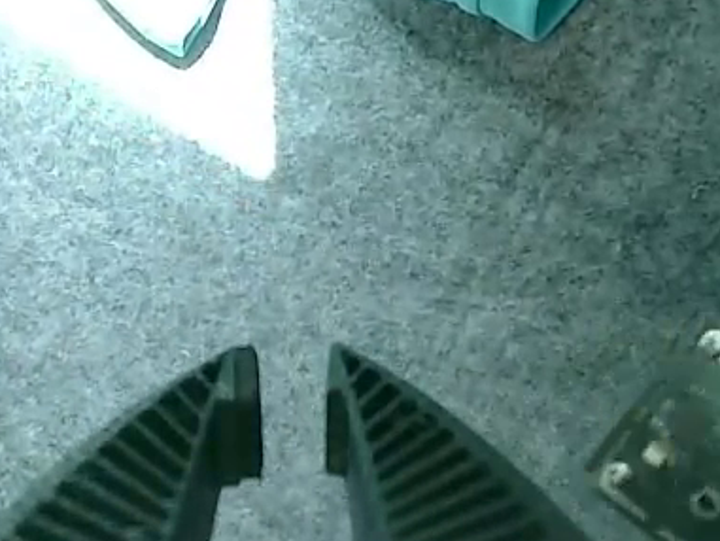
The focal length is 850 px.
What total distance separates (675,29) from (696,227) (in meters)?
0.062

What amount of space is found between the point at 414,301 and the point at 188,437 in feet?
0.557

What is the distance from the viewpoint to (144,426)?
111 millimetres

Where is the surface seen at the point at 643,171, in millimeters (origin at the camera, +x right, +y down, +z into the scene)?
(88, -31, 271)

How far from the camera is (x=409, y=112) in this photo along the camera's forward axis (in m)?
0.276

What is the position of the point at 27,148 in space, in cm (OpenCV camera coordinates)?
(-11.4, -4.2, 28.5)

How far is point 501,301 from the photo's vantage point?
273 millimetres

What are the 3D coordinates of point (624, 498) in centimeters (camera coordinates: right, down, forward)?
(4.5, 3.9, 15.3)

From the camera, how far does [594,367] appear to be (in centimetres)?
27.1

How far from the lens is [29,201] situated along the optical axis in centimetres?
28.4

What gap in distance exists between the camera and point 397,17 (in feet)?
0.908

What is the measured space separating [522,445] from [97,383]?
139mm

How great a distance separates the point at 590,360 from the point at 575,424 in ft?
0.067

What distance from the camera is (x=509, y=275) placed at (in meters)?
0.273

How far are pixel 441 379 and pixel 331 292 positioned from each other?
0.145 ft

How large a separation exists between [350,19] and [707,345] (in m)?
0.168

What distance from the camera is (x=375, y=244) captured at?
276mm

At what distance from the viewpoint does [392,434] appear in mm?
107
